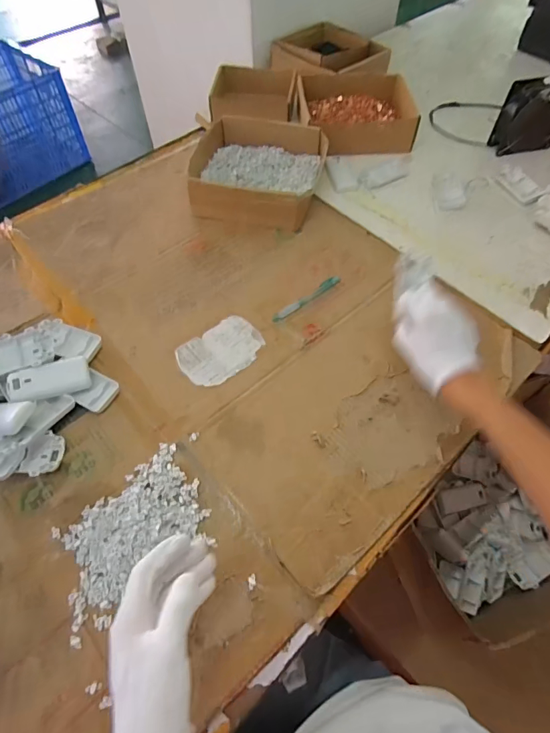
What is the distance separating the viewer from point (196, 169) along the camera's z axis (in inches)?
28.25

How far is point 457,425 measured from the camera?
0.534 m

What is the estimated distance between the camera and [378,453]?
1.691 feet

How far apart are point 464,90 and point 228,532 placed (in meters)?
0.986

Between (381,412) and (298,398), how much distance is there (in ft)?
0.352

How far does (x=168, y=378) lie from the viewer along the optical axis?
1.852 feet

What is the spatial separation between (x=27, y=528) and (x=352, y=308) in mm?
491

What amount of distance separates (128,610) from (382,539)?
268 millimetres

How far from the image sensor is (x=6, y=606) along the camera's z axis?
1.408 feet

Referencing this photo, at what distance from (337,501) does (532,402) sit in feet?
1.498

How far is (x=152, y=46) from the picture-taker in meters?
1.174

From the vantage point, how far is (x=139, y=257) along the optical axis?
68.3 centimetres

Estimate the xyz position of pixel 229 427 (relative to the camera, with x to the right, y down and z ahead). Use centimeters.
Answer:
(-5.6, 7.5, 52.8)

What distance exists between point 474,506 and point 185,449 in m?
0.571

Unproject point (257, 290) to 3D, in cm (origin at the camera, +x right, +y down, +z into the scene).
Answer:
(-2.5, -11.3, 63.8)

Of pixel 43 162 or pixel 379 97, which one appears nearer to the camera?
pixel 379 97

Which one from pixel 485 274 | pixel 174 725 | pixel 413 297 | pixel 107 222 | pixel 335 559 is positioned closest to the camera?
pixel 174 725

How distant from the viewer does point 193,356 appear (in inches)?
22.90

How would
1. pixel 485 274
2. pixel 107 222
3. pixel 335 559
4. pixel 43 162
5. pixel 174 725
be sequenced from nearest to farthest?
1. pixel 174 725
2. pixel 335 559
3. pixel 485 274
4. pixel 107 222
5. pixel 43 162

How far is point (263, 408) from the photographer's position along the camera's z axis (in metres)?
0.536

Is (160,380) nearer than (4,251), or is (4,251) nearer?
(160,380)

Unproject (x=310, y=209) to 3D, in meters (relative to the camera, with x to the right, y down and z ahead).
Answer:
(0.059, -0.266, 0.725)

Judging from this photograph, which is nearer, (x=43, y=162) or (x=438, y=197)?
(x=438, y=197)
